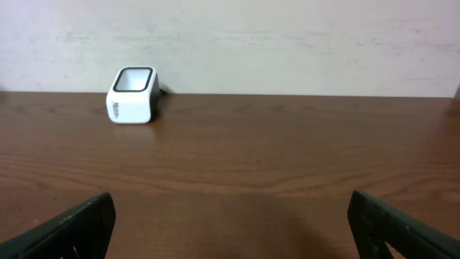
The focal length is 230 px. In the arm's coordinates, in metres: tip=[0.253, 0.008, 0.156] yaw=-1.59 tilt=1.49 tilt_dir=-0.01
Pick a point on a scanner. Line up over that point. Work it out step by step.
Scanner: pixel (132, 95)
Going straight down, the gripper lands: below the picture
Offset right in the picture ≈ -0.194 m
Offset up in the picture ≈ 0.361 m
Picture right, in the arm's axes = (cos(yaw), sin(yaw)) = (cos(-1.59), sin(-1.59)) = (-0.019, -1.000)
Picture up, in the arm's axes = (-sin(yaw), cos(yaw)) = (1.000, -0.019)
Move = offset right × picture right + offset up × picture up = -0.194 × (-0.019, -1.000) + 0.361 × (1.000, -0.019) = (0.365, 0.187) m
Target = tip + move = (0.253, 0.008) + (0.365, 0.187) = (0.618, 0.195) m
Distance to move = √(0.365² + 0.187²) = 0.410 m
Lined up to begin with (within 0.02 m)? 0.410 ≥ 0.02, so no
